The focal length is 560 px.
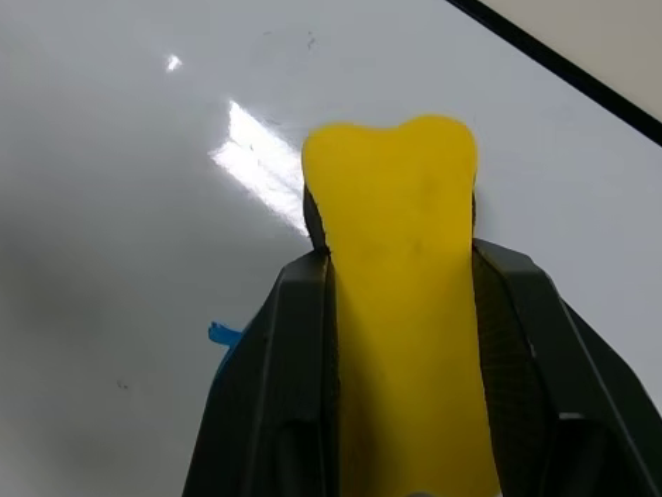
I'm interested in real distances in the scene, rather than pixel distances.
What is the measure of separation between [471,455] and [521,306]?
0.031 meters

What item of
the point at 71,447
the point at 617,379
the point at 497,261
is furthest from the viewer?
the point at 71,447

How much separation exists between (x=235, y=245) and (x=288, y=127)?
0.095 ft

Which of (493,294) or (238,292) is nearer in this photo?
(493,294)

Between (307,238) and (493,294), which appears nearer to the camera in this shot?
(493,294)

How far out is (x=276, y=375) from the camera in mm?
67

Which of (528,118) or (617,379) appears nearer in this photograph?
(617,379)

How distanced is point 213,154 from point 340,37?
40mm

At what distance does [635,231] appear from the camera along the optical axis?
114mm

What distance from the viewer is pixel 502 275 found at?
81mm

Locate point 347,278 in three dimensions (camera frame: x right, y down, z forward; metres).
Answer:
(0.003, 0.005, 0.093)

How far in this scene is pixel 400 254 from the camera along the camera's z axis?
93mm

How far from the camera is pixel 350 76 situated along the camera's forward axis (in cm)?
12.5

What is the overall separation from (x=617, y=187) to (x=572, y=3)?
4.7 cm

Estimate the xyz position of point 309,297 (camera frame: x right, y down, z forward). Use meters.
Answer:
(-0.003, 0.007, 0.080)

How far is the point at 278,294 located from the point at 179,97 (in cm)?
6.8

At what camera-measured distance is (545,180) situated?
0.386 feet

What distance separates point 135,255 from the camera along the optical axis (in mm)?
122

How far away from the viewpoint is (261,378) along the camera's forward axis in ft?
0.222

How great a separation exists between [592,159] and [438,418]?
6.7cm

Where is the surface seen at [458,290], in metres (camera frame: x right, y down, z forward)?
(0.021, 0.007, 0.092)

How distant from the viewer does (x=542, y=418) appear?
0.209 ft

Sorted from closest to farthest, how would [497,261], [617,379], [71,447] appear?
[617,379] < [497,261] < [71,447]
